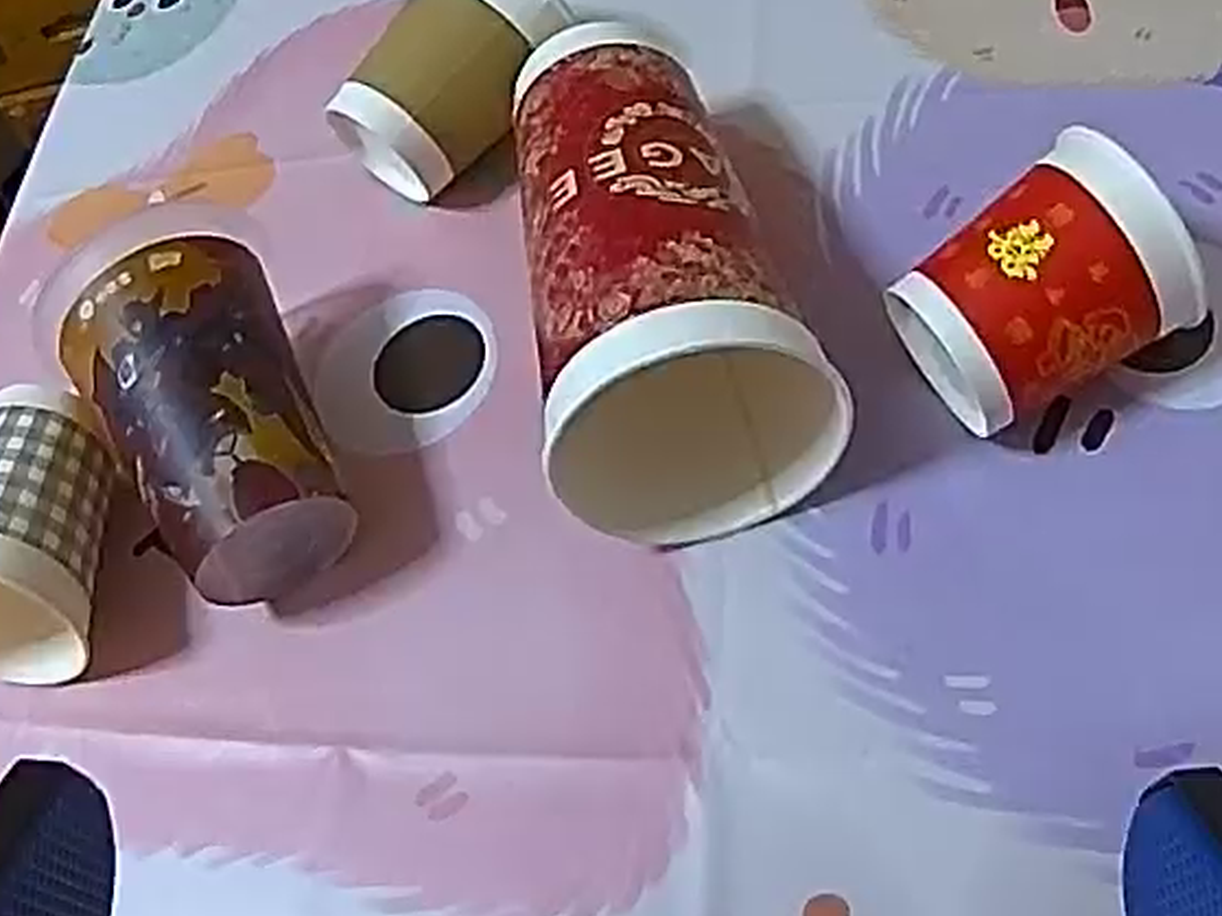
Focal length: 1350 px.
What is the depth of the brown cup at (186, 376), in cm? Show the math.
Real span ≈ 13.1 cm
Endpoints: (133, 236), (270, 598)
Span in pixels = √((270 − 133)² + (598 − 236)²) = 387 px
Depth = focal length × real span ÷ span in pixels = 1350 × 13.1 ÷ 387 = 45.7 cm
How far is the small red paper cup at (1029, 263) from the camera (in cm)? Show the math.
Real span ≈ 5.9 cm
Endpoints: (986, 206), (1105, 365)
Span in pixels = √((1105 − 986)² + (365 − 206)²) = 199 px
Depth = focal length × real span ÷ span in pixels = 1350 × 5.9 ÷ 199 = 40.0 cm
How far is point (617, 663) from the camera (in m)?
0.41
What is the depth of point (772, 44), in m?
0.54
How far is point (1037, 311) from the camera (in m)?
0.38
